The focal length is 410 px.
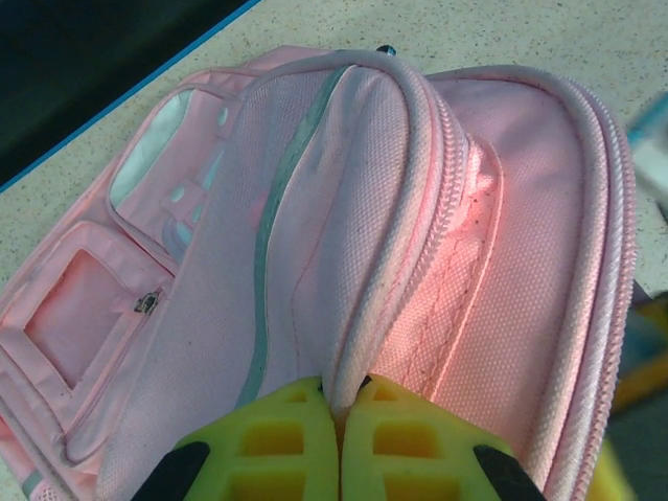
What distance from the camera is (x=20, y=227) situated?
0.39 m

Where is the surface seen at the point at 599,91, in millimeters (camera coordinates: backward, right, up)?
(-366, 242, 145)

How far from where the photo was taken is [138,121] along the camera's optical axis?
0.41 metres

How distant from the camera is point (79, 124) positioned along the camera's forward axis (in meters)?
0.43

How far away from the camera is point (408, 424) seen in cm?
7.0

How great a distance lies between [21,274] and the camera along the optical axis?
360 mm

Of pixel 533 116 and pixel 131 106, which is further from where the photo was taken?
pixel 131 106

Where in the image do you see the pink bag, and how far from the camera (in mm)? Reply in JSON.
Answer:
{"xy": [345, 208], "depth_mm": 89}

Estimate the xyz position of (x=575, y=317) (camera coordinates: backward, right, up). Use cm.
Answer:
(-8.6, 5.2, -1.4)

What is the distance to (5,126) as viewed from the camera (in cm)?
38.7

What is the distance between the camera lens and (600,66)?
373mm

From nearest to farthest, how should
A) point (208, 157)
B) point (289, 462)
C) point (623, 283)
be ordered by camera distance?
point (289, 462)
point (623, 283)
point (208, 157)

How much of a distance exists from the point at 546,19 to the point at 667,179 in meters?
0.35

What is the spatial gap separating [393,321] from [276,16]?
1.454ft

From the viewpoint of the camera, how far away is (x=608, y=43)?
1.243 feet

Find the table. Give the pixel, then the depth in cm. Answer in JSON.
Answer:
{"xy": [544, 31], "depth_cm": 39.0}

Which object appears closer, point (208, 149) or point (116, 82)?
point (208, 149)

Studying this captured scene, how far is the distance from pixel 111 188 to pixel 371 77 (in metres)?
0.34

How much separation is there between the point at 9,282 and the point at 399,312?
40.7 cm
